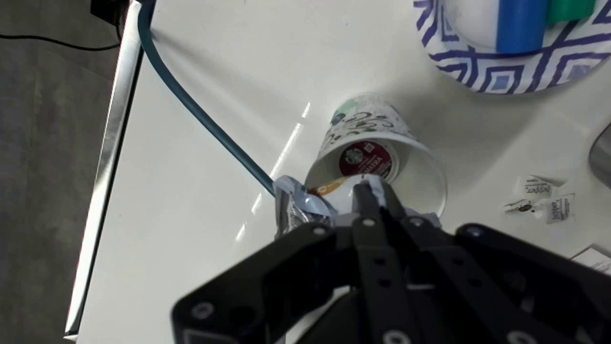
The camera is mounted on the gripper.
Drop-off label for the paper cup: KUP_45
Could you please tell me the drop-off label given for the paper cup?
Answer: The drop-off label for the paper cup is KUP_45.
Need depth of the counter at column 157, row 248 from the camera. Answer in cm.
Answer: 41.8 centimeters
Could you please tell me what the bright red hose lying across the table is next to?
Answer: The hose or cable lying across the table is dark teal, not red, and it runs near the paper cup.
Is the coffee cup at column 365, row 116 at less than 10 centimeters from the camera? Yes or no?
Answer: no
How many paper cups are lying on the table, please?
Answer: There is one paper cup lying on the table.
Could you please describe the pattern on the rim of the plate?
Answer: Blue and white geometric diamonds
